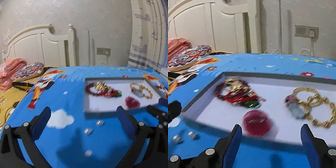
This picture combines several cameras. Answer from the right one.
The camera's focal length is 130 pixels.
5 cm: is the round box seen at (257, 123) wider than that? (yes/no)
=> No
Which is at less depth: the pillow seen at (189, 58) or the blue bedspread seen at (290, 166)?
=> blue bedspread
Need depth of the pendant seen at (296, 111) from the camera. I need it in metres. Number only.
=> 0.208
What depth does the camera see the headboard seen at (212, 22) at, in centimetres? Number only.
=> 89.7
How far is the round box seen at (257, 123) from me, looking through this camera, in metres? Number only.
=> 0.178
